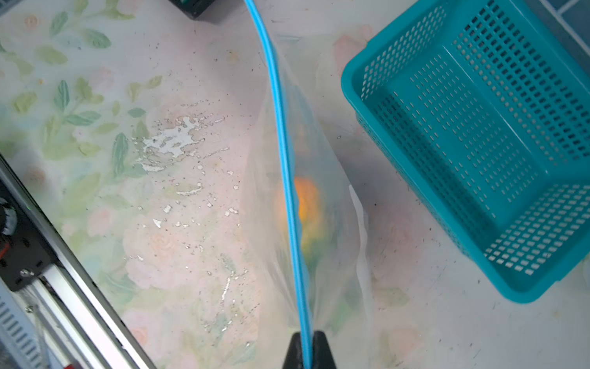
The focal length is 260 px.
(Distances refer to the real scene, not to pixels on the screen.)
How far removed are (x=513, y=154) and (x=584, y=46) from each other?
15.5cm

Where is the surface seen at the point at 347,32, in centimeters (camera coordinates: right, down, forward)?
(9.1, -24.1, 45.6)

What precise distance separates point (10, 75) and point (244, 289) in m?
0.490

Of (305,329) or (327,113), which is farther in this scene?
(327,113)

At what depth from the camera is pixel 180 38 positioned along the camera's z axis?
1.491ft

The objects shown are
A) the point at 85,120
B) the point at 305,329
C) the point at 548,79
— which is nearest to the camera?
the point at 305,329

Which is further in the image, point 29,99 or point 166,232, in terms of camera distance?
point 29,99

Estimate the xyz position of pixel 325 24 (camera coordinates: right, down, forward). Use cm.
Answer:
(5.4, -25.4, 45.8)

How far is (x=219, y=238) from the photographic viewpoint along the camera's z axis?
16.22 inches

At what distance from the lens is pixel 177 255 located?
0.410 metres

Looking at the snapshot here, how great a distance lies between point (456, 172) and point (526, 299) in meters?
0.189

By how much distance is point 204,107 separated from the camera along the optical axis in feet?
1.442

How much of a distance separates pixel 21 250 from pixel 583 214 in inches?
31.12

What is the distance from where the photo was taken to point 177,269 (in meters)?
0.407

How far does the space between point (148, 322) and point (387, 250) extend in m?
0.377

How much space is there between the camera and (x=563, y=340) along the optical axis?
1.279 ft

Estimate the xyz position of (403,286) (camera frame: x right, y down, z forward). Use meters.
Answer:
(0.170, 0.150, 0.402)

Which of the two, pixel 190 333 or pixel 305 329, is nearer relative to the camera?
pixel 305 329

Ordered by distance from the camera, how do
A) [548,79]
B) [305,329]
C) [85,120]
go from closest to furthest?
[305,329] → [548,79] → [85,120]

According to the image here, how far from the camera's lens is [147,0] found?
1.519 ft

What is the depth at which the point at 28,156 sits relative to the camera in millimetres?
432

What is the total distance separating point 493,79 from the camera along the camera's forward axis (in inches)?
16.31

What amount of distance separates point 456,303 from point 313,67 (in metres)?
0.422
